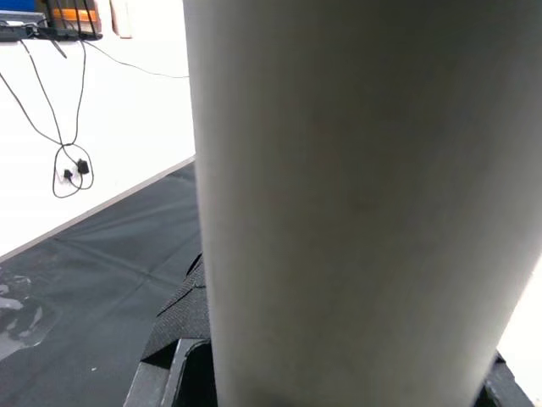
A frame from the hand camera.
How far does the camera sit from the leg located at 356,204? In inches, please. 1.7 inches
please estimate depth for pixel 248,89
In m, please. 0.043 metres
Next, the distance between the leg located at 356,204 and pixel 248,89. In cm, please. 2.0 centimetres
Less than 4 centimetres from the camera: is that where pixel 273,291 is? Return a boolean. false
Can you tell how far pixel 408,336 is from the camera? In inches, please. 2.0 inches
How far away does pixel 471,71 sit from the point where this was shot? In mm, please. 37 millimetres
